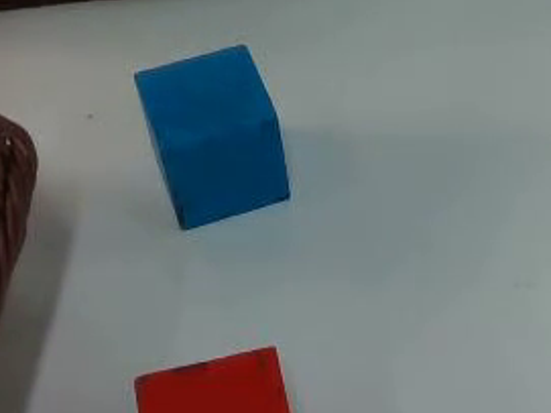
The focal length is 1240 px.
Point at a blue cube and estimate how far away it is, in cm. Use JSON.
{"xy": [214, 125], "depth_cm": 48.3}
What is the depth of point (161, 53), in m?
0.59
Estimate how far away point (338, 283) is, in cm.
49.6
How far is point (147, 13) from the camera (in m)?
0.61
